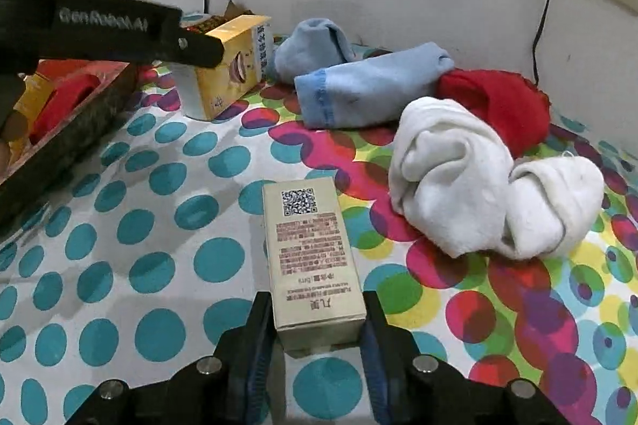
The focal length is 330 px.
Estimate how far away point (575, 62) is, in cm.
20.1
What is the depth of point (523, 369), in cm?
11.6
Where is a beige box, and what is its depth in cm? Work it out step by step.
Location: (307, 249)
Opposite edges: (269, 271), (353, 260)
Apparent size = √((353 − 269)² + (271 − 260)²) = 85 px
True size ≈ 3.1 cm
Distance from the camera = focal length × true size ÷ apparent size = 330 × 3.1 ÷ 85 = 12.0 cm
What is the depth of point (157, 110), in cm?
26.2
